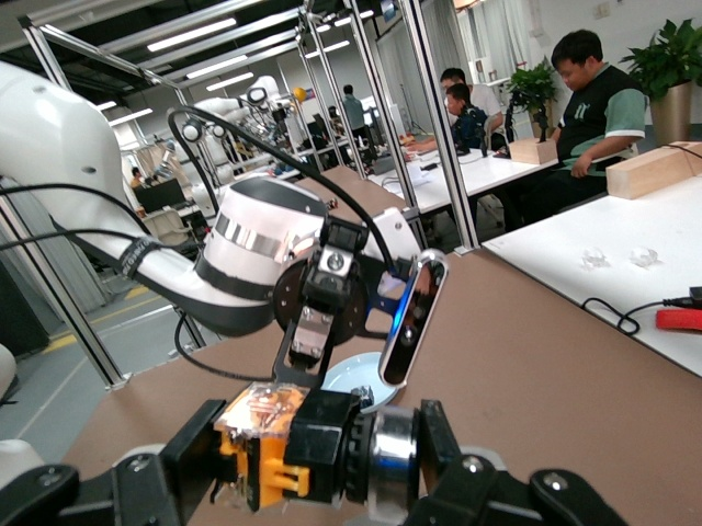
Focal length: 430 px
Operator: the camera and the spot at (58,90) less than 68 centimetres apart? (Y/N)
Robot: Y
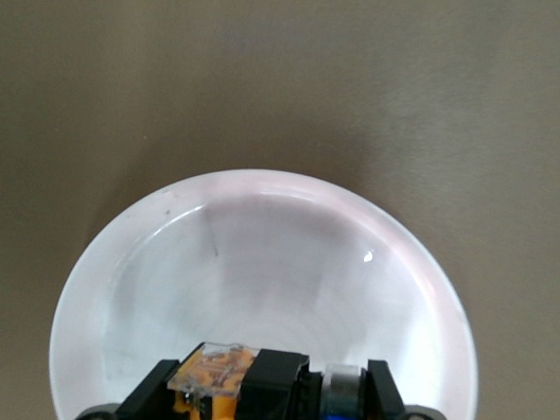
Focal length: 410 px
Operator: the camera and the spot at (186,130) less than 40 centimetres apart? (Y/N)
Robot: Y
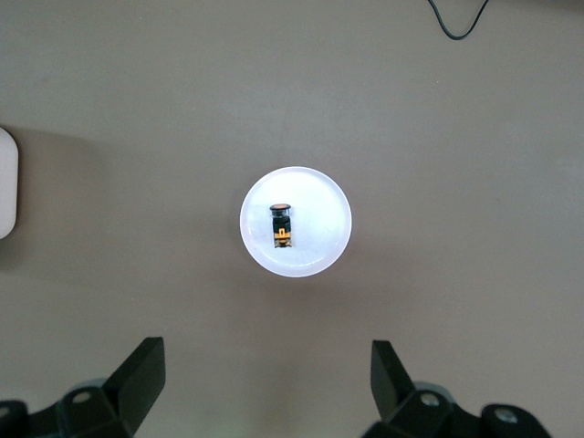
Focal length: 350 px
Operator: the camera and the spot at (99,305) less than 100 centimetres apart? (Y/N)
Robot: Y
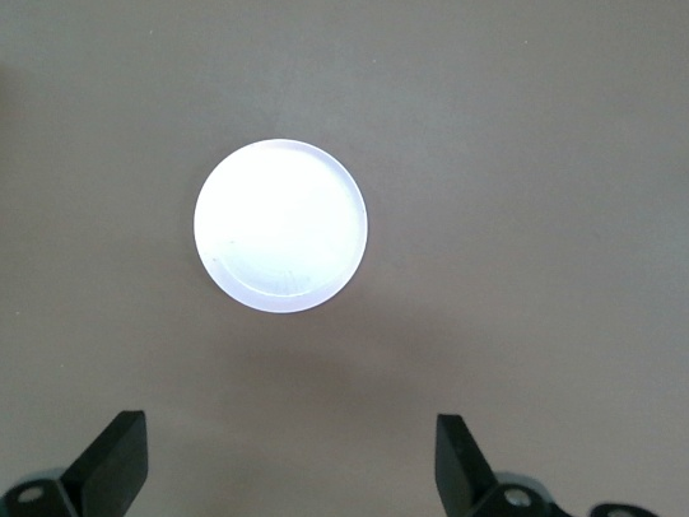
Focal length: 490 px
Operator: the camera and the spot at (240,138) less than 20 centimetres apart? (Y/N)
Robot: N
